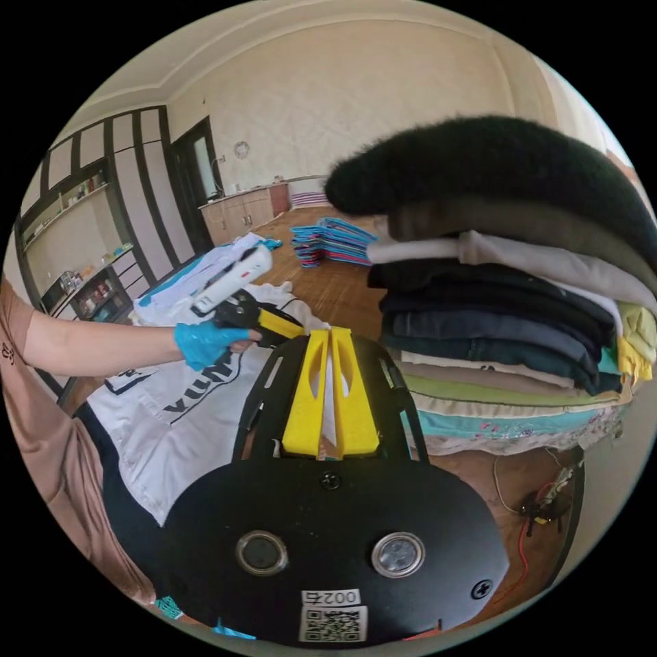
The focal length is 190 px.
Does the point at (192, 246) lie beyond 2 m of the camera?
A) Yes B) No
A
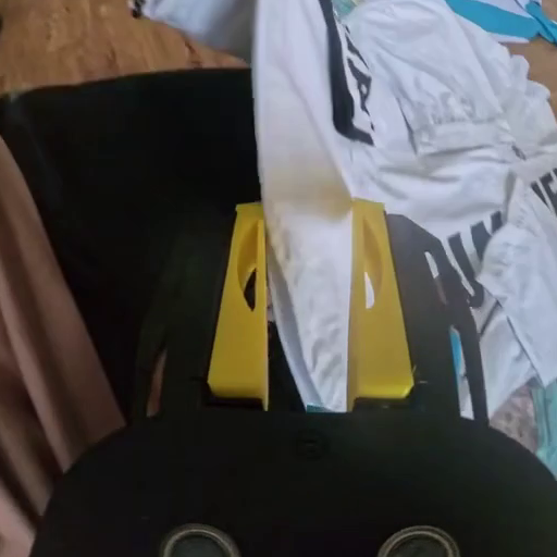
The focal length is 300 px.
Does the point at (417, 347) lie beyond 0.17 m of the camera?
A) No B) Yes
A
